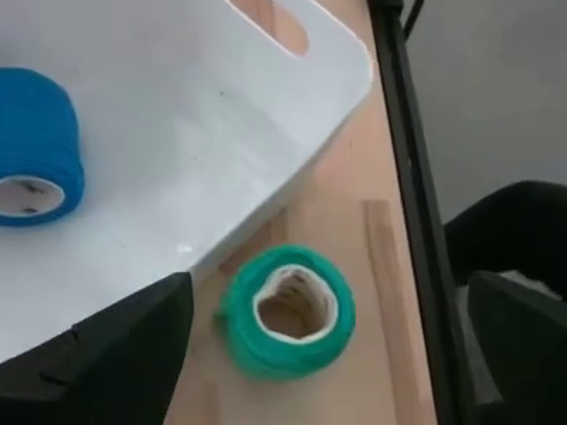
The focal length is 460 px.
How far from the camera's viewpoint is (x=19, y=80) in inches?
7.70

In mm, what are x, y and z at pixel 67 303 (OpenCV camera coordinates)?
(-97, 41, 206)

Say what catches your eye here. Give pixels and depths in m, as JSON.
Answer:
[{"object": "green bandage roll", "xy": [288, 309], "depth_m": 0.219}, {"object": "blue bandage roll", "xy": [13, 148], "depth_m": 0.179}]

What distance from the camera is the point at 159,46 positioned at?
26.7cm

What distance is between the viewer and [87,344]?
6.9 centimetres

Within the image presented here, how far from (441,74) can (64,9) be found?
4.385 ft

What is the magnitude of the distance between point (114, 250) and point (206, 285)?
0.153 ft

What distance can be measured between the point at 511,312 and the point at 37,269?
198mm

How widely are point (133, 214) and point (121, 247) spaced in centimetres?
1.7

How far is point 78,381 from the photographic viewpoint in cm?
6.1

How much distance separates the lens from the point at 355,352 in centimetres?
22.1

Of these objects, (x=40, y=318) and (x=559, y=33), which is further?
(x=559, y=33)

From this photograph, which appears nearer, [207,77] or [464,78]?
[207,77]

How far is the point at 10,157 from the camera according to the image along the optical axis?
17.7 centimetres

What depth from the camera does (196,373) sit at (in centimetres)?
20.5

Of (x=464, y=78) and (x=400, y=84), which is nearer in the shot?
(x=400, y=84)

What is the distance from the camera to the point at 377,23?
0.983 feet

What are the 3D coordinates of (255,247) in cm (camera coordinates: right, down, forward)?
(-1.4, 1.7, 23.2)
